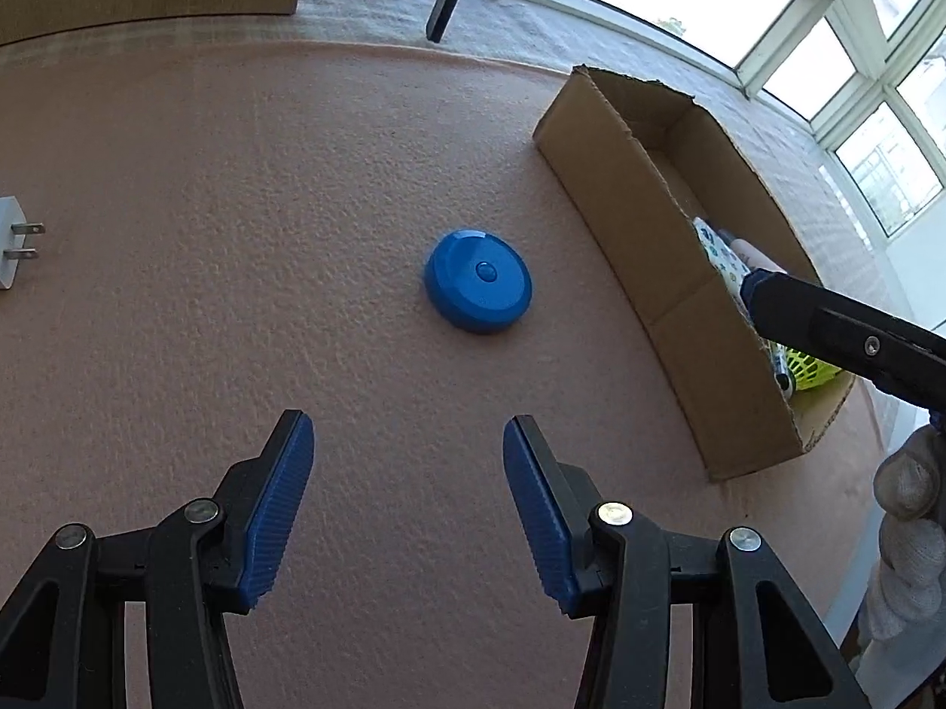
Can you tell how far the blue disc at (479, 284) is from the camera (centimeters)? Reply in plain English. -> The blue disc at (479, 284) has a depth from the camera of 20.1 cm.
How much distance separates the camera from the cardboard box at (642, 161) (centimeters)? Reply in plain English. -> The cardboard box at (642, 161) is at a depth of 21.6 cm.
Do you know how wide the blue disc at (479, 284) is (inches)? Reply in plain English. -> The width of the blue disc at (479, 284) is 1.9 in.
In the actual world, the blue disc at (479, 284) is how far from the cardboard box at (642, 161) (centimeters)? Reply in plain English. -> The 3D distance between the blue disc at (479, 284) and the cardboard box at (642, 161) comes to 11.6 cm.
